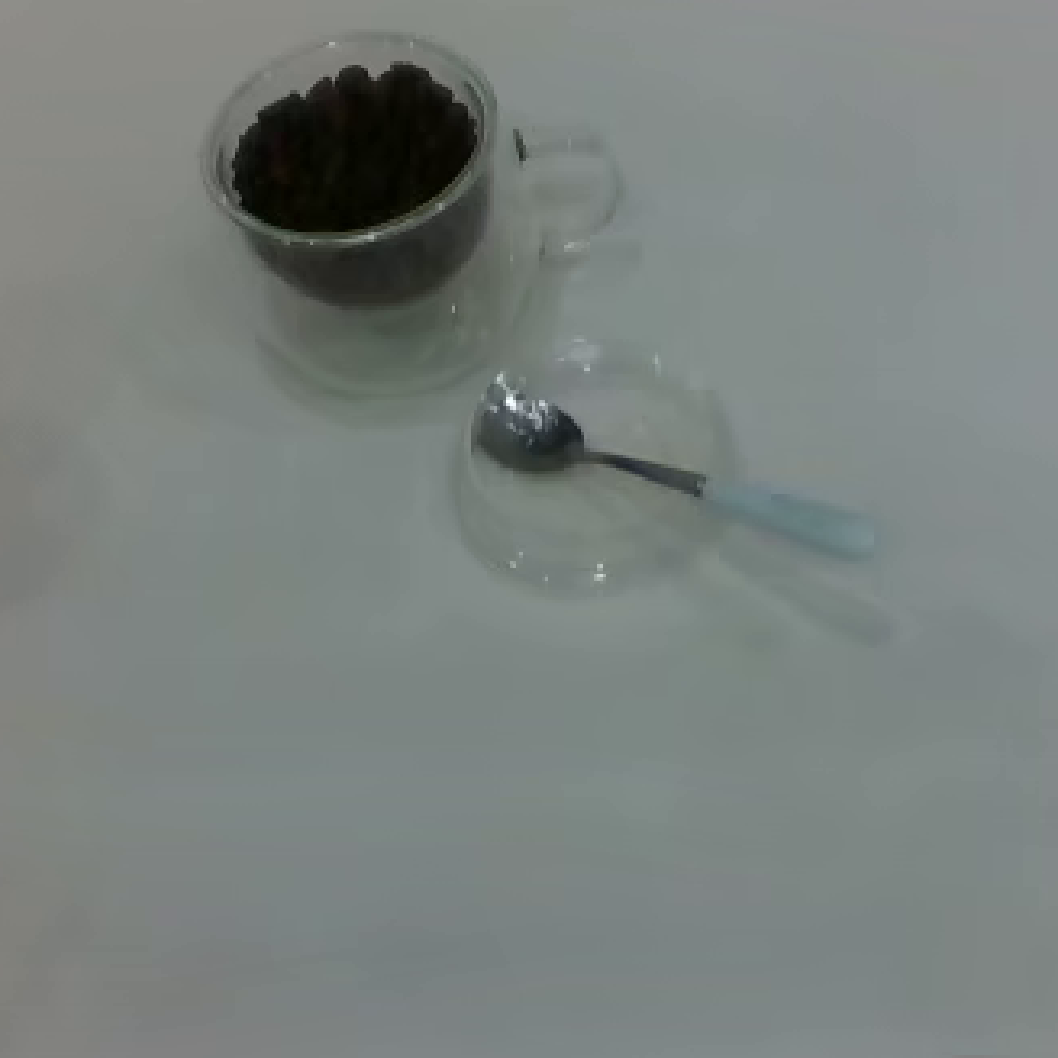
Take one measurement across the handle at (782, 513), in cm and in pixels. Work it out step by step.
True size ≈ 5.4 cm
Opposite edges: (703, 487), (874, 544)
Size in the image = √((874 - 703)² + (544 - 487)²) = 180 px
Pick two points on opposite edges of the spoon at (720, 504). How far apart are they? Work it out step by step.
True size ≈ 12.5 cm
Opposite edges: (482, 411), (857, 559)
Size in the image = √((857 - 482)² + (559 - 411)²) = 403 px
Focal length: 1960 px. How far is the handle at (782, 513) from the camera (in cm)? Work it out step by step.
Distance = focal length × true size / size in the image = 1960 × 5.4 / 180 = 58.8 cm
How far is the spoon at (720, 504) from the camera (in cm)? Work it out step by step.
Distance = focal length × true size / size in the image = 1960 × 12.5 / 403 = 60.8 cm
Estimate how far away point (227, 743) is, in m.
0.550
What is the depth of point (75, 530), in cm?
59.5
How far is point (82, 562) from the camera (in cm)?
58.9
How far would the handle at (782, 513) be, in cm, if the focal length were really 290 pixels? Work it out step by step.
Distance = focal length × true size / size in the image = 290 × 5.4 / 180 = 8.7 cm
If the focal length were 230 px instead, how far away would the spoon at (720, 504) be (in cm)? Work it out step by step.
Distance = focal length × true size / size in the image = 230 × 12.5 / 403 = 7.1 cm
